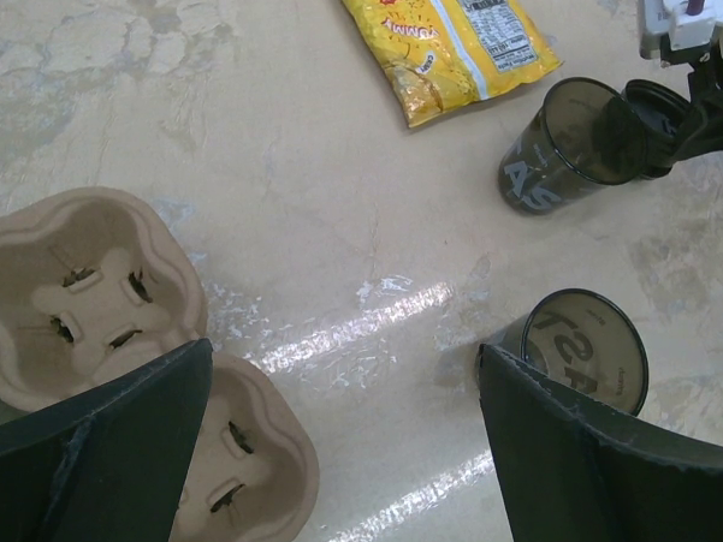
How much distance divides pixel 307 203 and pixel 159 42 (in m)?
0.18

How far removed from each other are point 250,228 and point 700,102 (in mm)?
326

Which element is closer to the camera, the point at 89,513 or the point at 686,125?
the point at 89,513

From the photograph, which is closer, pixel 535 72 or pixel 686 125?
pixel 686 125

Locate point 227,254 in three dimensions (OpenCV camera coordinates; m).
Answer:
(-0.096, -0.012, 0.340)

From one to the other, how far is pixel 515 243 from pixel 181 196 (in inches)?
10.72

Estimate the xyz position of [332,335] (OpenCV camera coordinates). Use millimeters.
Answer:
(-21, 47, 341)

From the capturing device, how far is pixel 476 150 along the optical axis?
421 mm

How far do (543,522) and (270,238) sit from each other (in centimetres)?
28.8

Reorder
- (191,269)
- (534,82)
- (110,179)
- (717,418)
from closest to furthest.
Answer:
(191,269) < (110,179) < (717,418) < (534,82)

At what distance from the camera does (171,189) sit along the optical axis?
0.34 m

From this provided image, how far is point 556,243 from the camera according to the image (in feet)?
1.35

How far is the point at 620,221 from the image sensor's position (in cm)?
43.8

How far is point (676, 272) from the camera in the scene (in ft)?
1.43

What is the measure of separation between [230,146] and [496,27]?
26.9cm

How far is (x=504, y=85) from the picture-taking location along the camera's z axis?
1.389ft

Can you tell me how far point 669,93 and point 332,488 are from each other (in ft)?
1.43

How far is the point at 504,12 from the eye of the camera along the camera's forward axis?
1.435 feet

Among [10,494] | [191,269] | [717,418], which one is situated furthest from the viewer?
[717,418]

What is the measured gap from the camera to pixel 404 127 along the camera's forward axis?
1.341 feet

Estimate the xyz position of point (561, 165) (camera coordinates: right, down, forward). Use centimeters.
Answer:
(14.0, -7.4, 32.6)

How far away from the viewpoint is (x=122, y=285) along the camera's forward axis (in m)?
0.28
